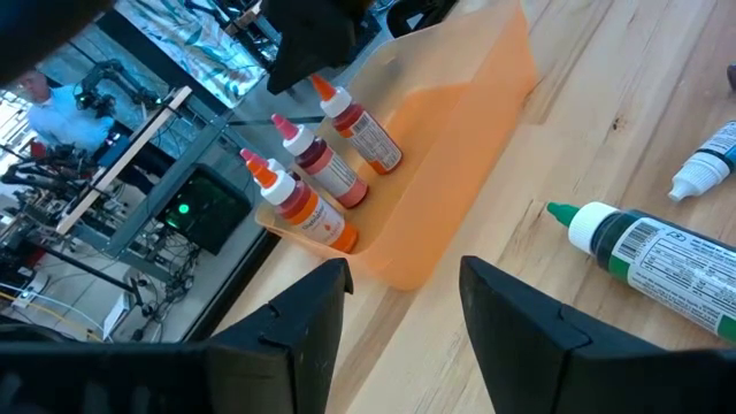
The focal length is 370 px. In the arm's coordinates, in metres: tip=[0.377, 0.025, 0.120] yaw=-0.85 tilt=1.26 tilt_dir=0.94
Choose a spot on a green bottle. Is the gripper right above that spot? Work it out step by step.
Green bottle: pixel (673, 263)
Where the gripper would land: (536, 413)
Offset right in the image ~ 0.079 m
Offset up in the image ~ 0.031 m
Image right, in the arm's axes = (cos(yaw), sin(yaw)) = (cos(-0.85), sin(-0.85)) = (0.660, -0.751)
Image up, in the arm's axes = (-sin(yaw), cos(yaw)) = (0.751, 0.660)
Move = offset right * image right + offset up * image up = 0.079 * (0.660, -0.751) + 0.031 * (0.751, 0.660) = (0.075, -0.039) m
Target = tip + move = (0.377, 0.025) + (0.075, -0.039) = (0.452, -0.014) m
Distance to move = sqrt(0.075**2 + (-0.039)**2) = 0.085 m
Lined up (within 0.02 m)? 0.085 >= 0.02, so no
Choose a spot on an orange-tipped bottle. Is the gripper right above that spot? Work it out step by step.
Orange-tipped bottle: pixel (303, 207)
Where the gripper would land: (536, 413)
Offset right in the image ~ -0.118 m
Offset up in the image ~ 0.161 m
Image right, in the arm's axes = (cos(yaw), sin(yaw)) = (cos(-0.85), sin(-0.85)) = (0.660, -0.751)
Image up, in the arm's axes = (-sin(yaw), cos(yaw)) = (0.751, 0.660)
Move = offset right * image right + offset up * image up = -0.118 * (0.660, -0.751) + 0.161 * (0.751, 0.660) = (0.043, 0.195) m
Target = tip + move = (0.377, 0.025) + (0.043, 0.195) = (0.420, 0.220) m
Distance to move = sqrt(0.043**2 + 0.195**2) = 0.200 m
Lined up (within 0.02 m)? 0.200 >= 0.02, so no
